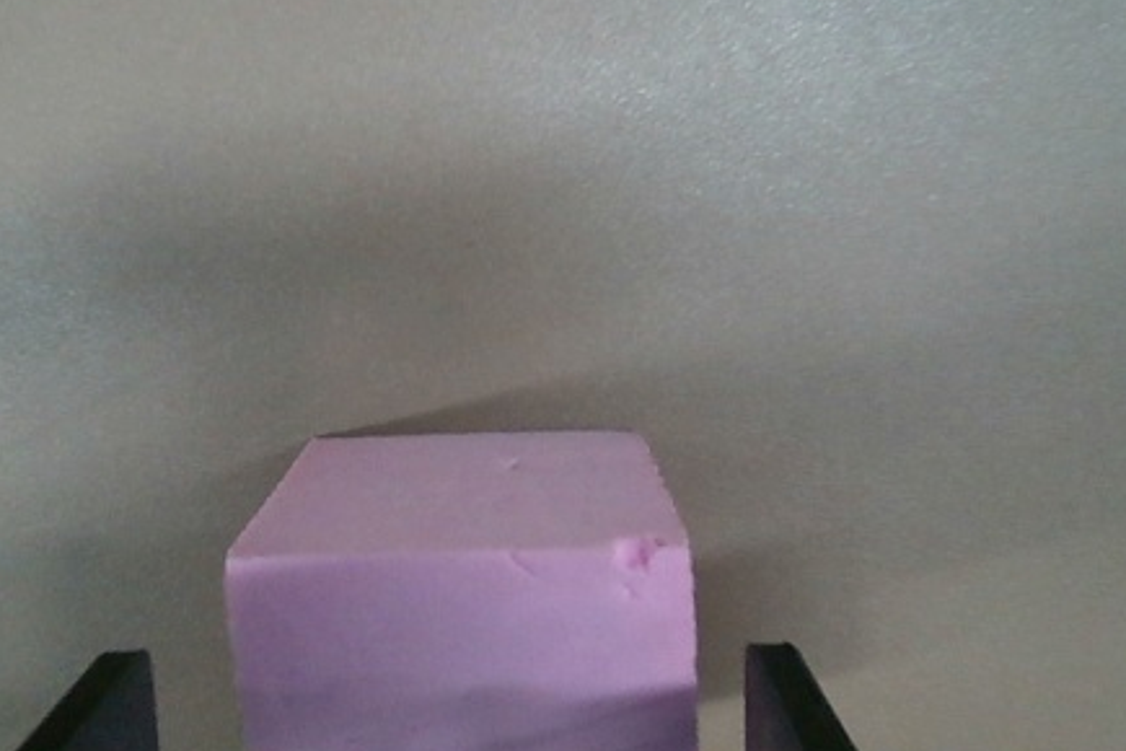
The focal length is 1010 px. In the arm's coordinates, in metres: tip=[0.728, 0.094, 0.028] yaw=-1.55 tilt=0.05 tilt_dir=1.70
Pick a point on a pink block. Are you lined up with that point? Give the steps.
Pink block: at (456, 692)
Going straight down, the gripper lands at: (452, 658)
Error right in the picture ≈ 0.003 m
Error up in the picture ≈ 0.008 m (measured parallel to the ground, though from here the point appears below the landing spot)
Picture right, in the arm's axes = (cos(yaw), sin(yaw)) = (cos(-1.55), sin(-1.55)) = (0.021, -1.000)
Picture up, in the arm's axes = (-sin(yaw), cos(yaw)) = (1.000, 0.021)
Move = error right × picture right + error up × picture up = 0.003 × (0.021, -1.000) + 0.008 × (1.000, 0.021) = (0.008, -0.003) m
Goal = tip + move = (0.728, 0.094) + (0.008, -0.003) = (0.736, 0.091) m
Distance to move = √(0.008² + (-0.003)²) = 0.009 m
Lined up (within 0.02 m)? 0.009 < 0.02, so yes
